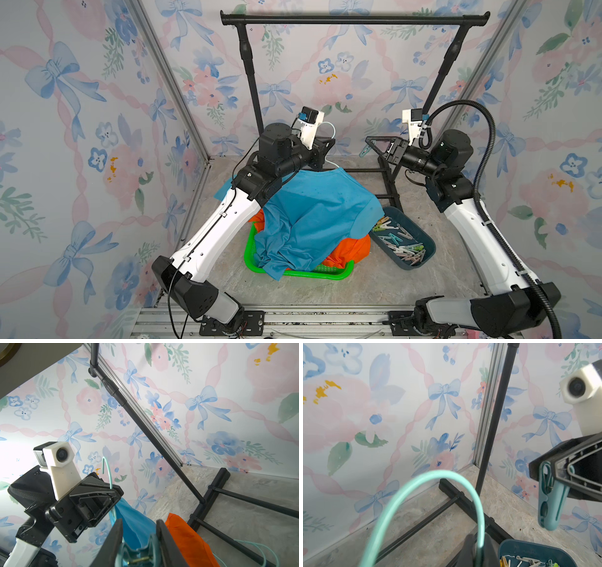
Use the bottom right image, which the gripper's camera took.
For the spot at column 566, row 430 and the spot at column 450, row 429, whose distance to the camera is larger?
The spot at column 450, row 429
Which is at a greater distance from the camera, the spot at column 366, row 524 or the spot at column 601, row 466?
The spot at column 366, row 524
How far does the spot at column 395, row 489 lie from the point of view of this shot? Roughly is fine.
Approximately 0.65m
Checking: how far is the spot at column 415, row 426 from my camera right now? Roughly is fine.
Approximately 0.58m
Tell me if the spot at column 413, row 459 is nearer to the camera than 0.81m.
Yes
dist the spot at column 450, row 429 to the spot at column 566, row 430? Roughly is fine.
Approximately 0.45m
